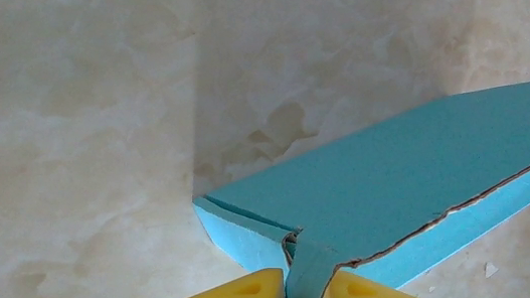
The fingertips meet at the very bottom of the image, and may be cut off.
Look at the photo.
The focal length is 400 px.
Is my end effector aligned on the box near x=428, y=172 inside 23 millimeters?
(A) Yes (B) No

B

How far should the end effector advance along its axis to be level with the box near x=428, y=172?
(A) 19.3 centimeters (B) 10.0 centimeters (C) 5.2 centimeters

C

